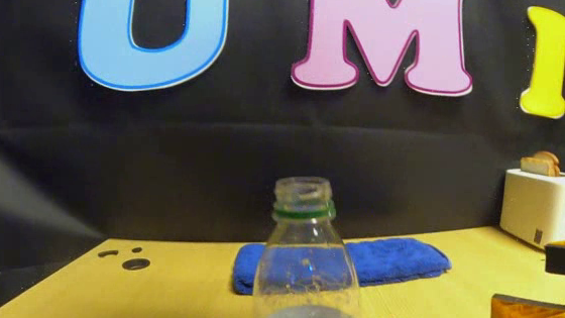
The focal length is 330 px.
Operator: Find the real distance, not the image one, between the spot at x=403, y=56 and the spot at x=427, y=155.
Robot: 21.7 cm
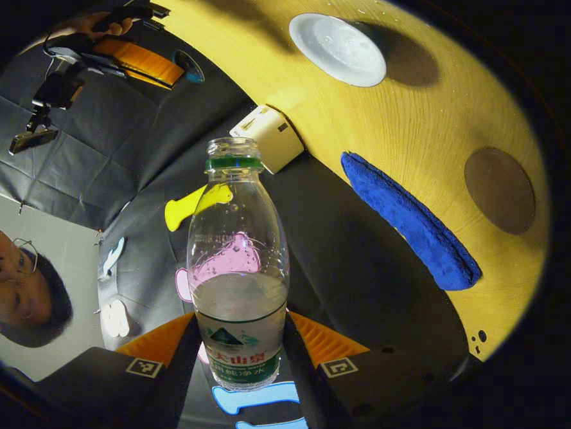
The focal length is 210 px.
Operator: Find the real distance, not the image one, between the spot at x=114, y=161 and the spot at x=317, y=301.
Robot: 111.2 cm
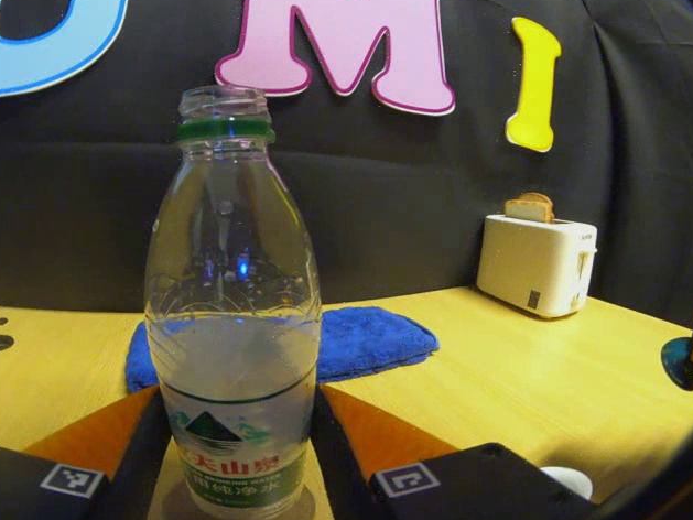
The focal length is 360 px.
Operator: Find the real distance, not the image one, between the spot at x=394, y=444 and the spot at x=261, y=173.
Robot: 10.2 cm
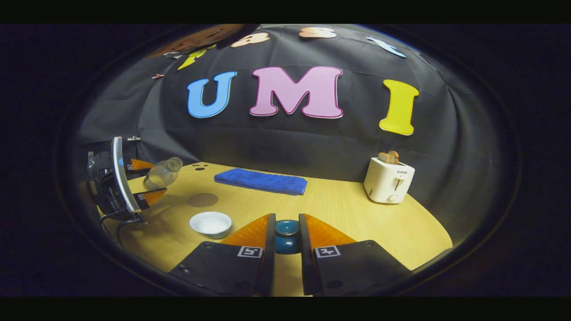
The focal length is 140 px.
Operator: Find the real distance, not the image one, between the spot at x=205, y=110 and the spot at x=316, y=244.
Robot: 77.5 cm
